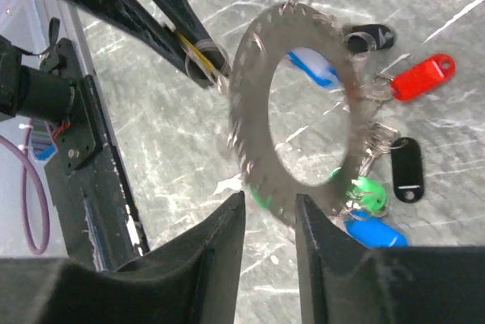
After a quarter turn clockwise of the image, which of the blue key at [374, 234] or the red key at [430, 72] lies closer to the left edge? the blue key
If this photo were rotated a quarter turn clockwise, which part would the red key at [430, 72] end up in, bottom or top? bottom
